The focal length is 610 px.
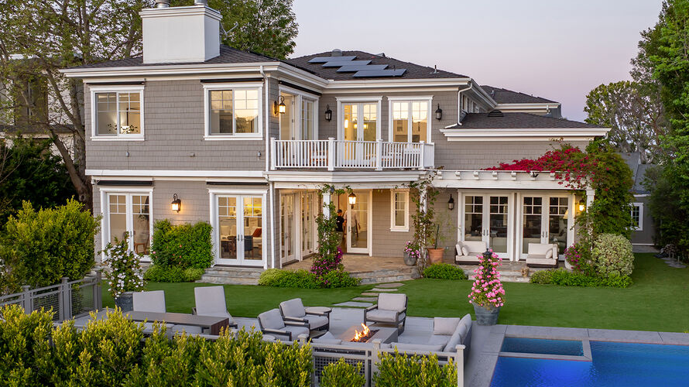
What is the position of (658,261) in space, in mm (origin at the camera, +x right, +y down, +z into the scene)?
(11417, 2452, 21567)

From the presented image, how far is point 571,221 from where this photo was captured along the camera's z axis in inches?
738

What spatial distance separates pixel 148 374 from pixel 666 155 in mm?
23865

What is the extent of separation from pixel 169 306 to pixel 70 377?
6.57m

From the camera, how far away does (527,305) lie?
14063 mm

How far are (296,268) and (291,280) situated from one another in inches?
62.9

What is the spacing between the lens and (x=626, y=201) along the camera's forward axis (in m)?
17.4

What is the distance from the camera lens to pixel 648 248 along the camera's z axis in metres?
25.8

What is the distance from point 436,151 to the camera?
65.3ft

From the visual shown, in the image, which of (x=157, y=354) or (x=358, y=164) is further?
(x=358, y=164)

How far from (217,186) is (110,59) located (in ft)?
32.1

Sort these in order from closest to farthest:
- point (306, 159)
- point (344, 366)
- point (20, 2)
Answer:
point (344, 366)
point (306, 159)
point (20, 2)

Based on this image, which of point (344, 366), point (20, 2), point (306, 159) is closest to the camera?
point (344, 366)

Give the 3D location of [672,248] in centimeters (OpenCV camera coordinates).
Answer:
(1227, 203, 2218)

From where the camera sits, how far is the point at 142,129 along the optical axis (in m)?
19.3

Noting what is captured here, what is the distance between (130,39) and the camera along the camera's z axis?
81.8ft

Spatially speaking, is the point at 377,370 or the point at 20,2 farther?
the point at 20,2

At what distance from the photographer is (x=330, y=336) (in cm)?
1092

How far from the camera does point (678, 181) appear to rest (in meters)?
20.6

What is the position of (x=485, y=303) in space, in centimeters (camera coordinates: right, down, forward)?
(278, 217, 1184)

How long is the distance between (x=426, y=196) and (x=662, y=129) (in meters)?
26.5

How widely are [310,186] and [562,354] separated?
9.41 metres

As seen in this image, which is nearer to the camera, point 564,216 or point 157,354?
point 157,354
